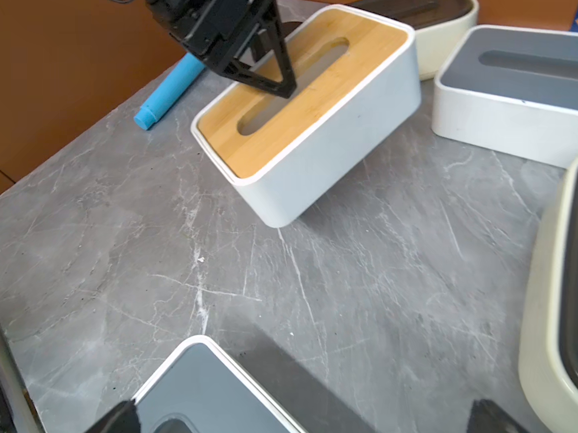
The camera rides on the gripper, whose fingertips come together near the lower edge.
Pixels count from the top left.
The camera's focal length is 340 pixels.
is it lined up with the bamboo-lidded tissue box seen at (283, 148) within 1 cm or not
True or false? false
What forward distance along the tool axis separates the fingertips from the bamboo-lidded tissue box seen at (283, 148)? The bamboo-lidded tissue box seen at (283, 148) is 189 mm ahead.
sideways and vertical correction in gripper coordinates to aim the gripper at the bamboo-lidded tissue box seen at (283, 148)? The in-plane displacement from the gripper axis to the bamboo-lidded tissue box seen at (283, 148) amounts to 18 mm to the left and 24 mm up.
